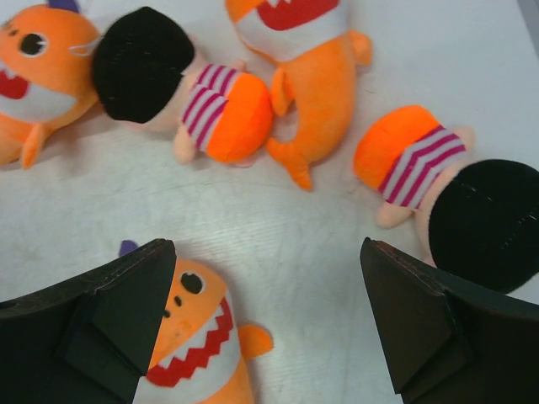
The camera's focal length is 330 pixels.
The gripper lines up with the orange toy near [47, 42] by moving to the left.
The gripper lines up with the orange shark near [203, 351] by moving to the left.
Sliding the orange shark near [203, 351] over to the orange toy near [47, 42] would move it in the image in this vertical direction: up.
